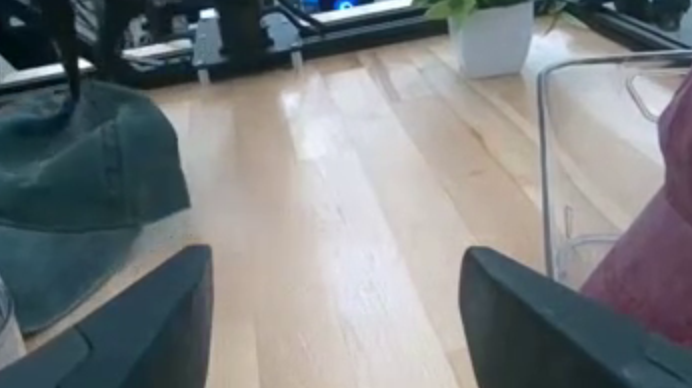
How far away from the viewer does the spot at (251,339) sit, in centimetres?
36 cm

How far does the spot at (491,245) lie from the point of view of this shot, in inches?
16 in

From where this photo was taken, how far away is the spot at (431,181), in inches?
19 in

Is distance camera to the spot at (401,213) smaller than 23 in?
Yes

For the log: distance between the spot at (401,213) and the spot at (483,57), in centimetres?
24 cm

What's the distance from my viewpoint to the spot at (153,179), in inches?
17 in

